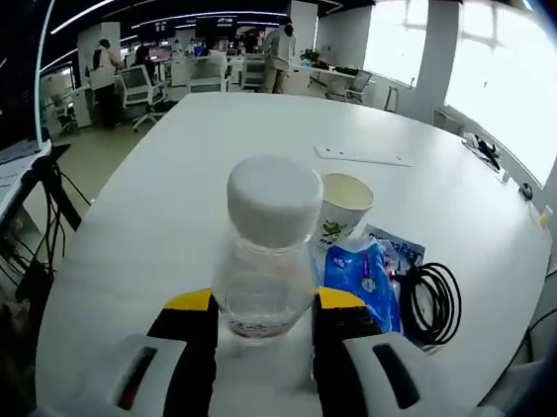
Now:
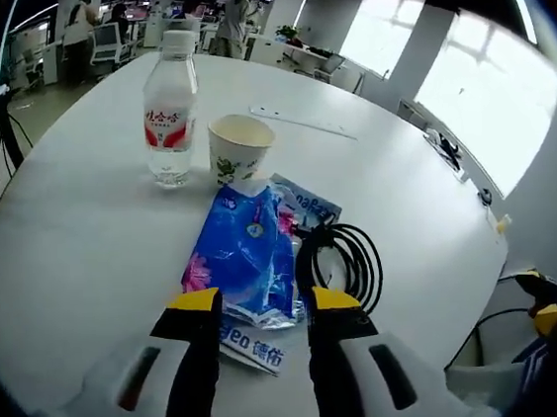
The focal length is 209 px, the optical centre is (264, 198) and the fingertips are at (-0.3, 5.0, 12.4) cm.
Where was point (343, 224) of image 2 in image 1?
[430, 263]
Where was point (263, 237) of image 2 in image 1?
[377, 290]
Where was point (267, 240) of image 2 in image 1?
[381, 292]
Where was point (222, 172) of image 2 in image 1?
[327, 232]
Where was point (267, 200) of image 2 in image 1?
[376, 256]
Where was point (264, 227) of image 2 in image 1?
[376, 281]
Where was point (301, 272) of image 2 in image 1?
[403, 312]
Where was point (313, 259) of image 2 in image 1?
[413, 301]
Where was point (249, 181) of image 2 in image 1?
[352, 237]
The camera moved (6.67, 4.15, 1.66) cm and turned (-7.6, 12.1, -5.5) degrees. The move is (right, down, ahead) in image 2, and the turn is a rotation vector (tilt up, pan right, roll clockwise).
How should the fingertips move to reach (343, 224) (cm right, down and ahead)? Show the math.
In image 1: (430, 263)
Lens distortion: too large to triangulate
Estimated depth ≈ 22.9 cm
Right of the camera ≈ 9.2 cm
Down from the camera ≈ 3.0 cm
Offset = (right, down, depth) − fingertips = (9.2, 3.0, 22.9) − (-0.3, 5.0, 12.4) = (9.5, -2.0, 10.5) cm
Between the fingers? no
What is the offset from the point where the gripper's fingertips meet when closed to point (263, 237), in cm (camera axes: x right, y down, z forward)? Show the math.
In image 1: (377, 290)
Lens distortion: too large to triangulate
Estimated depth ≈ 18.7 cm
Right of the camera = (x − centre x) × depth / focal length = (263 − 264) × 18.7 / 209 = -0.1 cm
Down from the camera = (y − centre y) × depth / focal length = (237 − 198) × 18.7 / 209 = 3.5 cm
Offset = (right, down, depth) − fingertips = (-0.1, 3.5, 18.7) − (-0.3, 5.0, 12.4) = (0.2, -1.5, 6.3) cm
Between the fingers? no
